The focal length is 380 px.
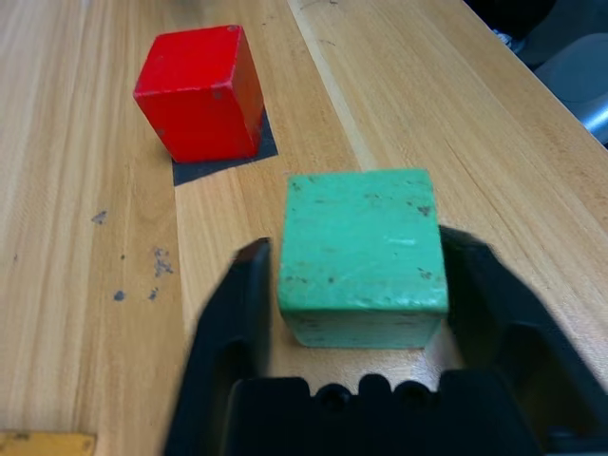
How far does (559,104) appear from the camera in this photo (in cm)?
15.9

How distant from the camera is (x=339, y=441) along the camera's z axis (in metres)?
0.055

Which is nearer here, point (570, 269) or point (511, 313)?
point (511, 313)

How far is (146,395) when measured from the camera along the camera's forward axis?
124 millimetres

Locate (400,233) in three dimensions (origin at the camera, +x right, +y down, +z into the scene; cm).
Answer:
(2.4, 0.1, 9.4)

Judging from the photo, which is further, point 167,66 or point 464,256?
point 167,66

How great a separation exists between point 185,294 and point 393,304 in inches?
3.33

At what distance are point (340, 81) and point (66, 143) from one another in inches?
5.76

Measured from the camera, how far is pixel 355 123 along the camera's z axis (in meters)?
0.172

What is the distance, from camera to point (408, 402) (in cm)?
6.3

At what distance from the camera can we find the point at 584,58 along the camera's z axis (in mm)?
332

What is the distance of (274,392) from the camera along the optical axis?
0.206 feet

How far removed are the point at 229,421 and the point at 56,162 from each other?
184 mm

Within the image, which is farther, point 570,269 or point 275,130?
point 275,130

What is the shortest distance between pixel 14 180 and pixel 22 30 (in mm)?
151

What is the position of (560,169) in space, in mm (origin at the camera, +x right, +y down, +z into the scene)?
(97, -23, 142)

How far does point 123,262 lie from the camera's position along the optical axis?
0.498 ft

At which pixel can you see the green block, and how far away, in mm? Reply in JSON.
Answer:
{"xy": [362, 252], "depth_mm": 94}
